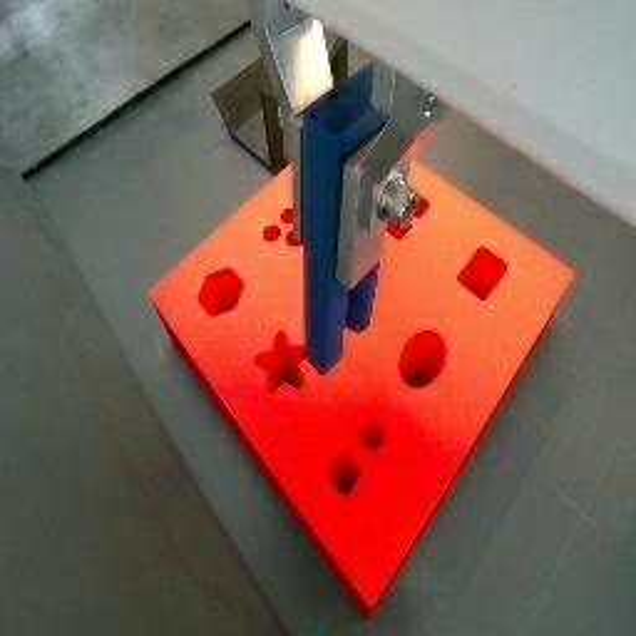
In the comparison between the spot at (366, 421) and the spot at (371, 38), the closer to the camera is the spot at (371, 38).
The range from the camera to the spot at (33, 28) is forty-six centimetres.
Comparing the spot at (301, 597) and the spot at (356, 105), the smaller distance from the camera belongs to the spot at (356, 105).
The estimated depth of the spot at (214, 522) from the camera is twenty-six centimetres.
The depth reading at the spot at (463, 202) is thirty-two centimetres.
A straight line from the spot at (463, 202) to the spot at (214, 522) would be twenty-seven centimetres long.
